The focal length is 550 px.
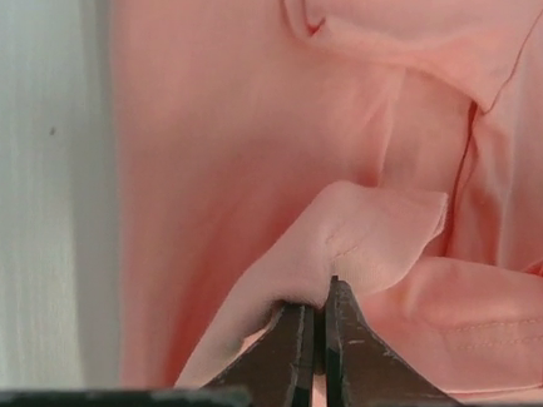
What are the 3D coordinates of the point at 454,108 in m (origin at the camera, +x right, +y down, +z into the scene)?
(0.078, -0.041, 0.226)

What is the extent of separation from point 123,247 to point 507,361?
138 mm

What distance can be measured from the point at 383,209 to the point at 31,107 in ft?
0.346

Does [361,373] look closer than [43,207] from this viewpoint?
Yes

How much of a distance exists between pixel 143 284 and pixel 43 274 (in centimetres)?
3.1

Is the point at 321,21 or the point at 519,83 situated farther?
the point at 519,83

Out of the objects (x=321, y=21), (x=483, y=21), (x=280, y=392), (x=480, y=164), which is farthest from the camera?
(x=480, y=164)

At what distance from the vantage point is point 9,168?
164 millimetres

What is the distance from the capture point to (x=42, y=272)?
0.177m

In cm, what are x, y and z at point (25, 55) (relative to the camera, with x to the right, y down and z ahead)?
(-6.7, -4.0, 15.8)

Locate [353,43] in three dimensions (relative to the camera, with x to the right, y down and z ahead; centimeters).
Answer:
(2.9, -5.6, 18.8)

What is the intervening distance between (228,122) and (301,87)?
0.096 ft

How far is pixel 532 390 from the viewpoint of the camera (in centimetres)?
18.6

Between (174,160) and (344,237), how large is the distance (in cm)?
6.9

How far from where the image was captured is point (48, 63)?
0.161 m

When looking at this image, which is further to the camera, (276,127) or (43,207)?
(276,127)

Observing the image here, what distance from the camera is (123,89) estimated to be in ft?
0.560

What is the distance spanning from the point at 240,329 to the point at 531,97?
0.180 m

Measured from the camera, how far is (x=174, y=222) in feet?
0.612

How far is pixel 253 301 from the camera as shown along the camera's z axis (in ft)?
0.433

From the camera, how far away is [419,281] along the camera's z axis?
0.190 metres

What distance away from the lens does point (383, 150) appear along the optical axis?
21.4 centimetres

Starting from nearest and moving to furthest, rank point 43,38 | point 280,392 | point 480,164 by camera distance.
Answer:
point 280,392, point 43,38, point 480,164
